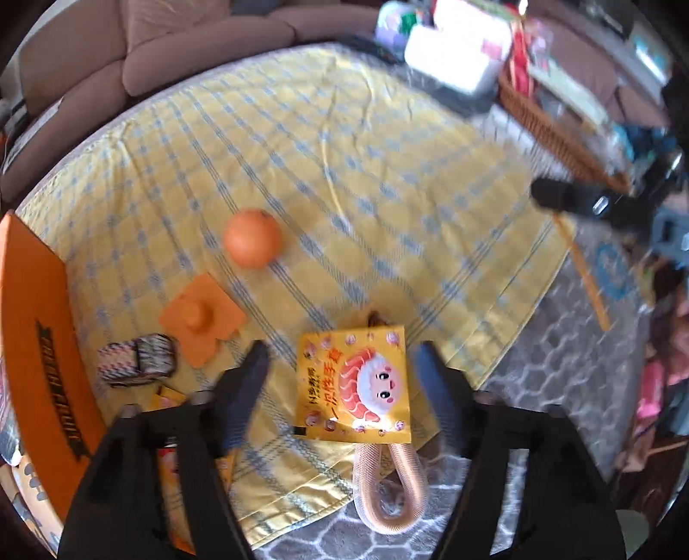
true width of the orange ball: 1.5 in
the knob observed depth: 5.8 in
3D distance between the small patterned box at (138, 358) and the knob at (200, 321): 2.0 in
